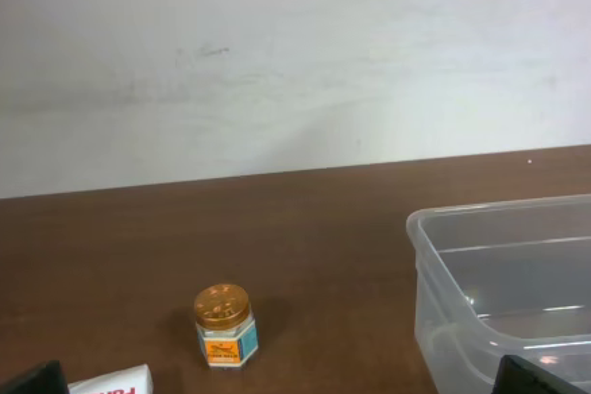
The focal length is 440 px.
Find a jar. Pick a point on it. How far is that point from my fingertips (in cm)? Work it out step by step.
Where the fingertips would meet: pixel (280, 381), depth ≈ 9.5 cm
Jar: pixel (221, 304), depth ≈ 29.9 cm
Forward = object depth - fingertip depth = 29.9 - 9.5 = 20.4 cm
Right of the fingertips ≈ -4.2 cm
Down from the fingertips ≈ 1.9 cm
Total distance = √(forward² + right² + down²) = √(20.4² + (-4.2)² + 1.9²) = 20.9 cm
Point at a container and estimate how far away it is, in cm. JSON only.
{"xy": [567, 281], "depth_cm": 32.6}
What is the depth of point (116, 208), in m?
0.561
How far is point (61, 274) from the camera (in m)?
0.439
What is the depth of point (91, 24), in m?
0.523
